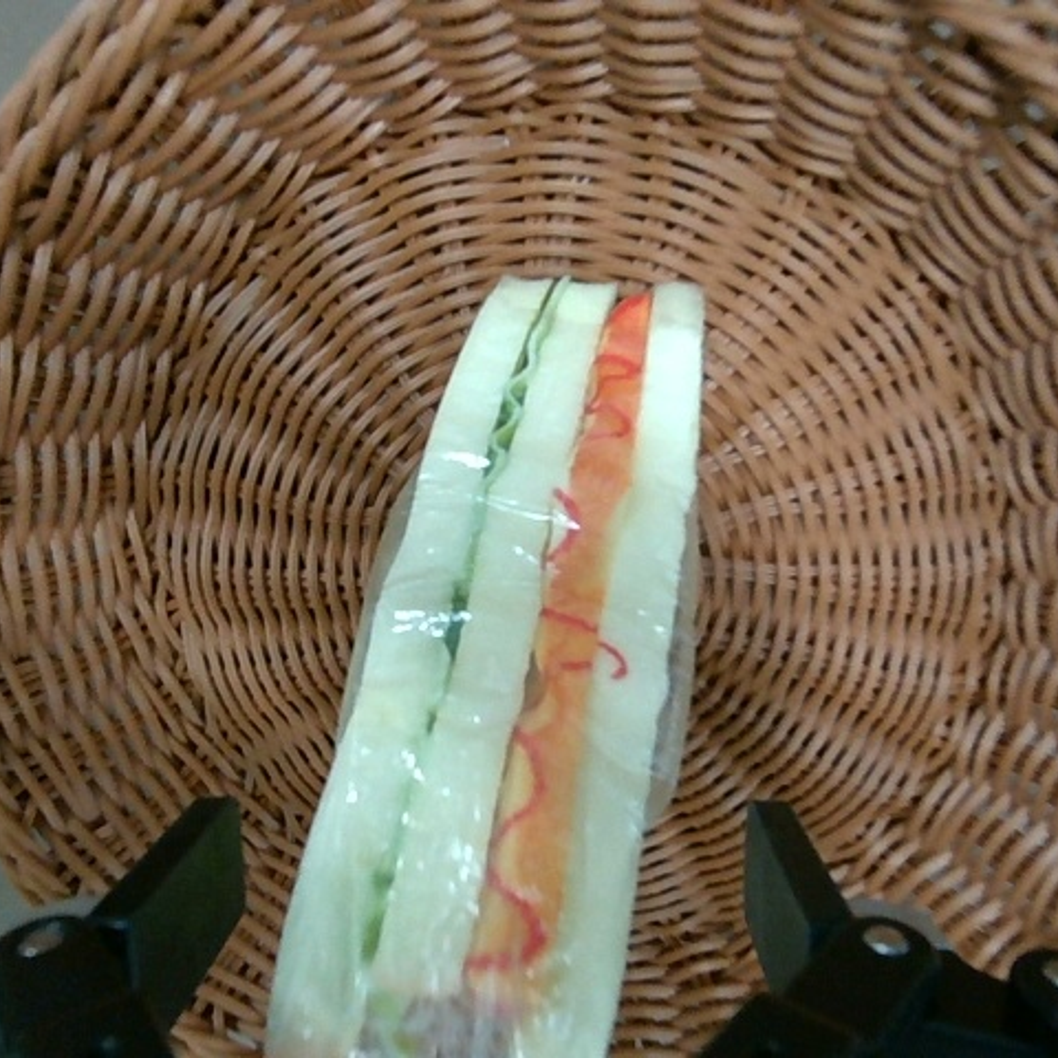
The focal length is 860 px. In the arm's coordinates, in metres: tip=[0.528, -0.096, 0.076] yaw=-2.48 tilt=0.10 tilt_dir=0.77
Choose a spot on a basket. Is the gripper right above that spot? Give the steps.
Basket: pixel (913, 439)
Where the gripper would land: (500, 814)
Error right in the image ≈ 0.091 m
Error up in the image ≈ 0.068 m
Image right, in the arm's axes = (cos(yaw), sin(yaw)) = (cos(-2.48), sin(-2.48)) = (-0.789, -0.614)
Image up, in the arm's axes = (-sin(yaw), cos(yaw)) = (0.614, -0.789)
Move = error right * image right + error up * image up = 0.091 * (-0.789, -0.614) + 0.068 * (0.614, -0.789) = (-0.030, -0.110) m
Goal = tip + move = (0.528, -0.096) + (-0.030, -0.110) = (0.498, -0.206) m
Length of the move = sqrt((-0.030)^2 + (-0.110)^2) = 0.114 m
Lined up (within 0.02 m)? 0.114 >= 0.02, so no
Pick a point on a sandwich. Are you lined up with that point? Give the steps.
Sandwich: pixel (536, 708)
Where the gripper would land: (500, 814)
Error right in the image ≈ 0.010 m
Error up in the image ≈ 0.031 m
Image right, in the arm's axes = (cos(yaw), sin(yaw)) = (cos(-2.48), sin(-2.48)) = (-0.789, -0.614)
Image up, in the arm's axes = (-sin(yaw), cos(yaw)) = (0.614, -0.789)
Move = error right * image right + error up * image up = 0.010 * (-0.789, -0.614) + 0.031 * (0.614, -0.789) = (0.011, -0.031) m
Goal = tip + move = (0.528, -0.096) + (0.011, -0.031) = (0.539, -0.127) m
Length of the move = sqrt(0.011^2 + (-0.031)^2) = 0.033 m
Lined up (within 0.02 m)? 0.033 >= 0.02, so no
